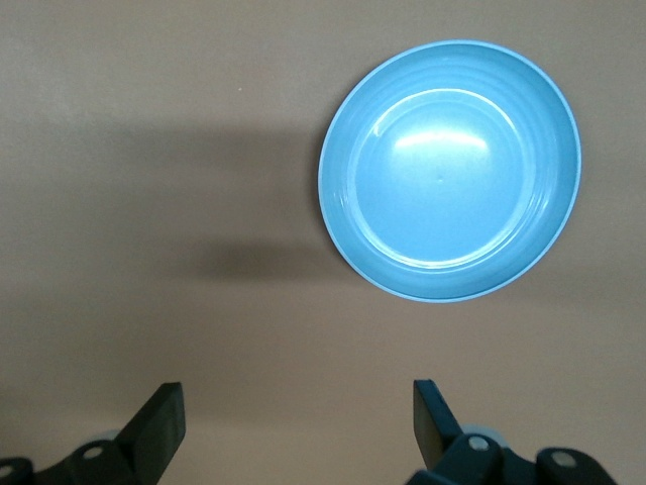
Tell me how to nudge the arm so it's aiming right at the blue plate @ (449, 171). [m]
The alignment correction needed for the blue plate in the gripper's frame is 0.111 m right and 0.100 m up.
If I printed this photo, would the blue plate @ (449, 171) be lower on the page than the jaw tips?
No.
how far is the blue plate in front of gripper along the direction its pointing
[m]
Along where the gripper points, the separation between its tips and the blue plate is 0.157 m.
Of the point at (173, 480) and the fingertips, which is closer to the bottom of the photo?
The point at (173, 480) is closer to the bottom edge than the fingertips.
